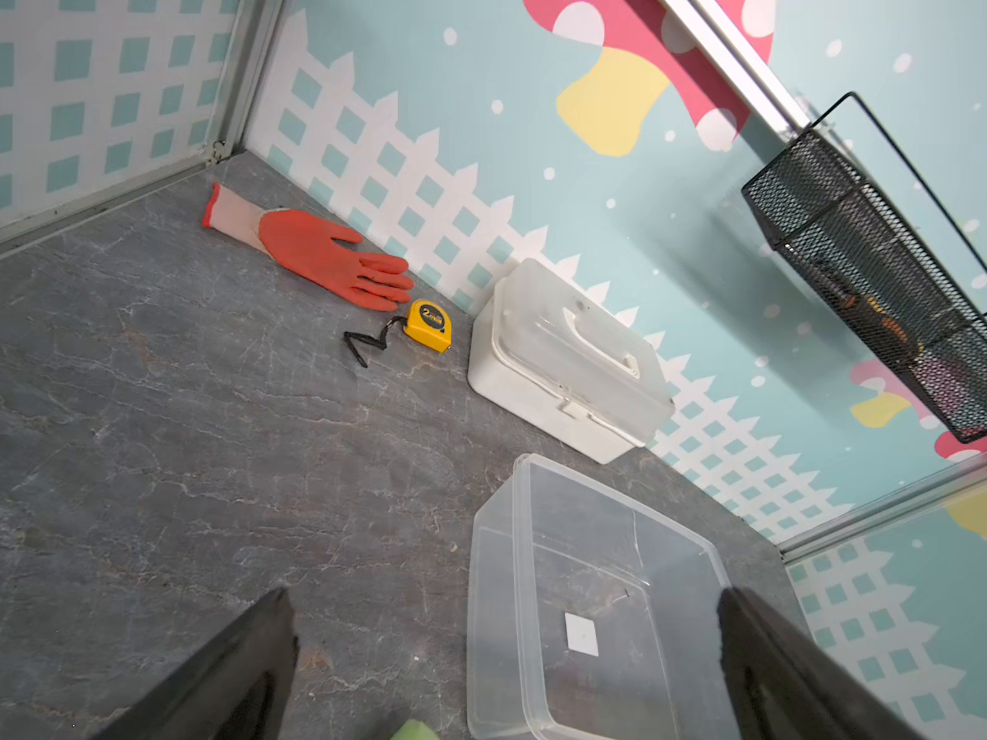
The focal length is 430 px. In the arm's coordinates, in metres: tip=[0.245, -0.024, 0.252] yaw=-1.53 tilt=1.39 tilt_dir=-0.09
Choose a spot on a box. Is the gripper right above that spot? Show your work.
Box: pixel (490, 533)
Spot straight below the gripper: below the image
Offset right in the image ≈ 0.136 m
Offset up in the image ≈ 0.168 m
Image right, in the arm's axes = (cos(yaw), sin(yaw)) = (cos(-1.53), sin(-1.53)) = (0.041, -0.999)
Image up, in the arm's axes = (-sin(yaw), cos(yaw)) = (0.999, 0.041)
Move = offset right · image right + offset up · image up = 0.136 · (0.041, -0.999) + 0.168 · (0.999, 0.041) = (0.173, -0.129) m
New position = tip + move = (0.245, -0.024) + (0.173, -0.129) = (0.418, -0.153) m
Distance to move = √(0.173² + (-0.129)²) = 0.216 m
Lined up (within 0.02 m)? 0.216 ≥ 0.02, so no
